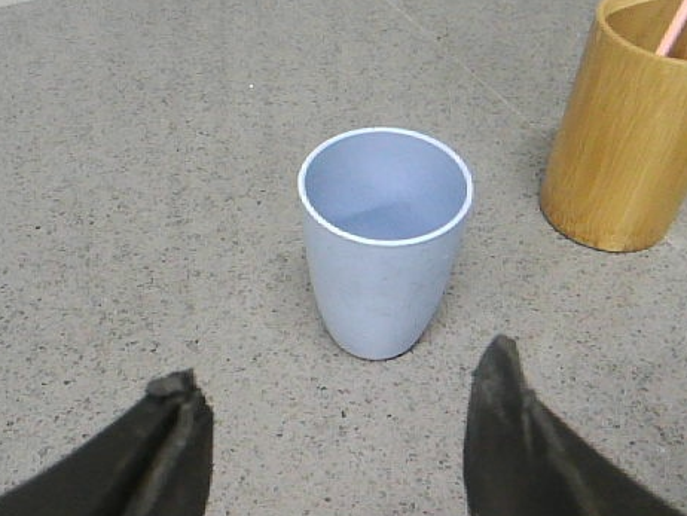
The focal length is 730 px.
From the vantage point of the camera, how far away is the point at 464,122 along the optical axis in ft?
1.733

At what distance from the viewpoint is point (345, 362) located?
0.387 meters

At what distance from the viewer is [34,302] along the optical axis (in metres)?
0.413

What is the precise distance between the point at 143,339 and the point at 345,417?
0.119m

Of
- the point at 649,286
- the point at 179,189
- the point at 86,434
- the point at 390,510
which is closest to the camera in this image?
the point at 390,510

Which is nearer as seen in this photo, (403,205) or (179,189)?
(403,205)

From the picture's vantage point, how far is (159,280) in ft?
1.393

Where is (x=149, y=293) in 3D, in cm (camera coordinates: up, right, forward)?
(-2.0, -11.1, 41.8)

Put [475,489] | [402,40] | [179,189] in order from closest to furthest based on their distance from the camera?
[475,489] → [179,189] → [402,40]

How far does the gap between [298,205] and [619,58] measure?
0.207 metres

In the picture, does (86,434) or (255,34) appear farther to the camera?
(255,34)

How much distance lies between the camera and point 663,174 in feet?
1.298

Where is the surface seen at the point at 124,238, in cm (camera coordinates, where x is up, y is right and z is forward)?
(1.2, -13.4, 44.7)

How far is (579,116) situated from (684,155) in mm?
58

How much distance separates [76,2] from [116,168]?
228mm

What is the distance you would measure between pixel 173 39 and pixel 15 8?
144 mm

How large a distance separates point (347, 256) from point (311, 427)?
0.326 feet

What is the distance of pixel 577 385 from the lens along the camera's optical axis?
379 millimetres

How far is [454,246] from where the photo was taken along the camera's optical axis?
322mm

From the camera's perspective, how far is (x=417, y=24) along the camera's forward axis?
0.619 m

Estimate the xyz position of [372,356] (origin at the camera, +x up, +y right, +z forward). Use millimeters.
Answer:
(-51, 15, 381)

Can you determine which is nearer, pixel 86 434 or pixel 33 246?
pixel 86 434

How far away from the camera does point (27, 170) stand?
1.601 feet
